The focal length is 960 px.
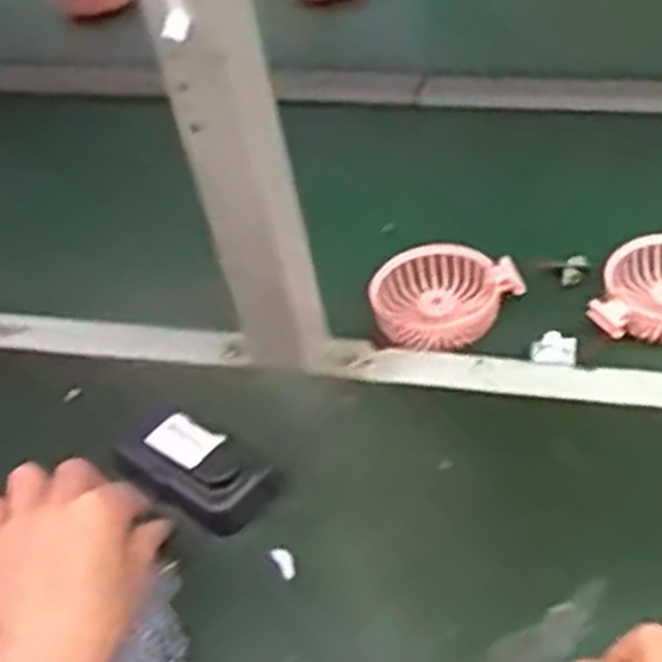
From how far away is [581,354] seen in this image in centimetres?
62.6

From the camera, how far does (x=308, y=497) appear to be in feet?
1.847

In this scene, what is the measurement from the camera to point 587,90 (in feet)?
2.947

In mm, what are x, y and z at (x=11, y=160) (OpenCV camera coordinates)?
(-367, -201, 1170)

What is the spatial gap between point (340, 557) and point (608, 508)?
0.486 feet

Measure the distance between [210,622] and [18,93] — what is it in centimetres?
76.4

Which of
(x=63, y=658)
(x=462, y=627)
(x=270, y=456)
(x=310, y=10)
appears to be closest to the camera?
(x=63, y=658)

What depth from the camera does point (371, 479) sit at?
0.564 meters

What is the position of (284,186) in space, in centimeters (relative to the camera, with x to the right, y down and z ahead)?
(-2.6, -8.6, 57.7)

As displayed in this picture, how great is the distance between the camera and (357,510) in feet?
1.816

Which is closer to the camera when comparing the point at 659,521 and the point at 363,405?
the point at 659,521

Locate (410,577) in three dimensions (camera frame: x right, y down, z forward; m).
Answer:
(0.044, 0.132, 0.520)

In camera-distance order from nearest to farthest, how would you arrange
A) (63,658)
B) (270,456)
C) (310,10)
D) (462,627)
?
1. (63,658)
2. (462,627)
3. (270,456)
4. (310,10)

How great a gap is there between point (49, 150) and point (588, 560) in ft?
2.851

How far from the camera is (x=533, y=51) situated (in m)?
1.199

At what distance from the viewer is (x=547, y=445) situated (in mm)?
551

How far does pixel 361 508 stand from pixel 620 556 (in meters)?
0.147

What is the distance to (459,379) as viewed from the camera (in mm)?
610

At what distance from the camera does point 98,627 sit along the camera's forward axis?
0.458m

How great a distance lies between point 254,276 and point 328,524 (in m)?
0.168

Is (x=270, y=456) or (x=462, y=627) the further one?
(x=270, y=456)

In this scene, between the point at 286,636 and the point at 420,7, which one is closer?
the point at 286,636

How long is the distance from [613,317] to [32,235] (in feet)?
2.740
